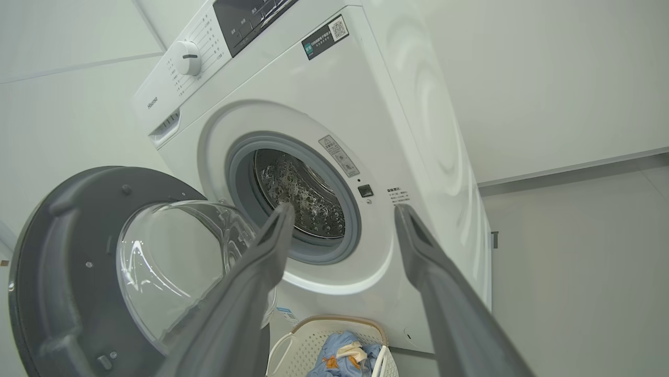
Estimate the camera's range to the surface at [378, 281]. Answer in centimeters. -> 49.6 centimeters
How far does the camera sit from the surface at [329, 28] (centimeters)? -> 30.0 centimeters
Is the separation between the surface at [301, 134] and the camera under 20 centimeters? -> No
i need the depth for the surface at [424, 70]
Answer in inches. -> 19.3 inches
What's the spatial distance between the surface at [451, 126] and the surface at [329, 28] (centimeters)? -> 40.5 centimeters
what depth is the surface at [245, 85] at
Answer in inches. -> 15.7 inches
